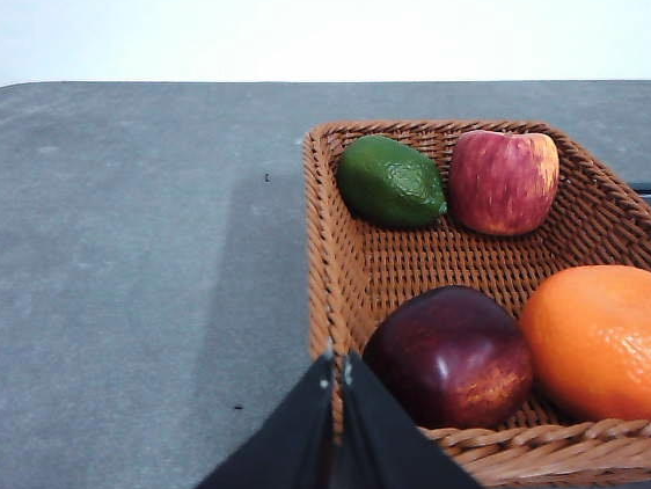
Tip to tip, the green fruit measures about 8.1 cm.
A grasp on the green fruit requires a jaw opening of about 5.7 cm.
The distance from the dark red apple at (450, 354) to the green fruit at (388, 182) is 17.2 cm.
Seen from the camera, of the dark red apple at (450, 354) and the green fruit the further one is the green fruit.
